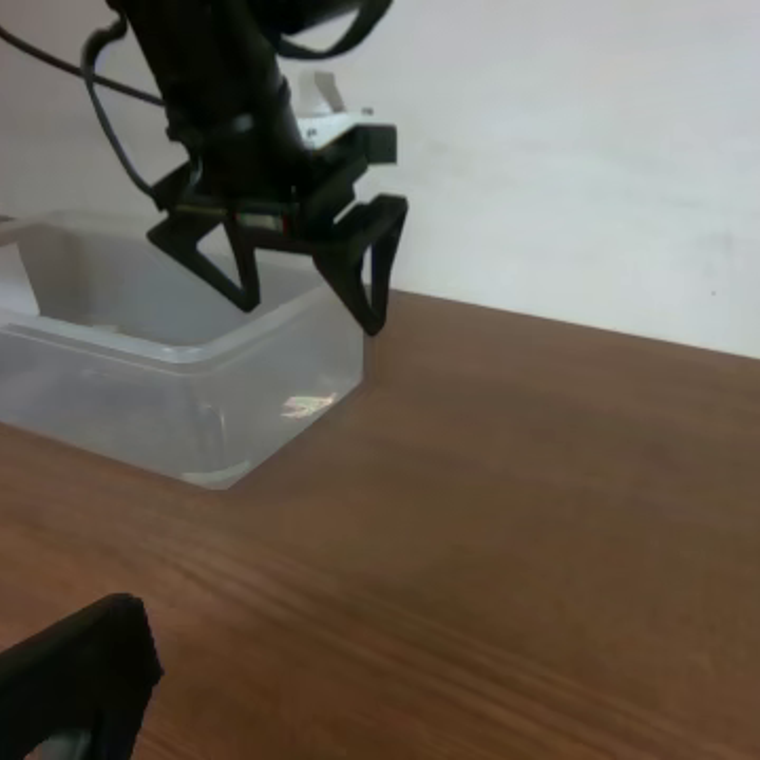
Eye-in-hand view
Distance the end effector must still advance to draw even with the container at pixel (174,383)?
About 26.7 cm, forward only.
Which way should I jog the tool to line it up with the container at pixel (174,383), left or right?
For the container at pixel (174,383), it's left.
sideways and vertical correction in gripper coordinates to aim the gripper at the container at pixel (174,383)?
The gripper should go 16.7 cm to the left and 8.7 cm down.
